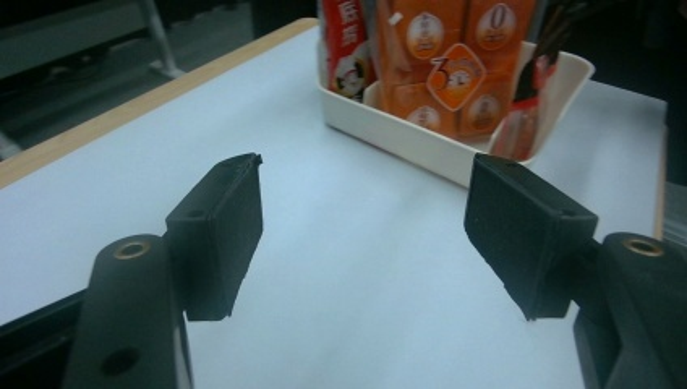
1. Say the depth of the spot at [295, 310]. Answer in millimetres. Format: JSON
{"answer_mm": 247}
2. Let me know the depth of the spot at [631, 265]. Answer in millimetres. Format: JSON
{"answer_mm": 62}
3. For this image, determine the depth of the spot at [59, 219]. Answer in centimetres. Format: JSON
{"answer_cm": 29.9}
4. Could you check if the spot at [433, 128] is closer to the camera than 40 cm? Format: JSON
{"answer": true}
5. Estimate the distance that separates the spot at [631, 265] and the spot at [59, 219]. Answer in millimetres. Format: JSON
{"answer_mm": 379}
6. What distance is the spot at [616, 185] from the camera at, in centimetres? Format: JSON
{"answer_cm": 34.0}
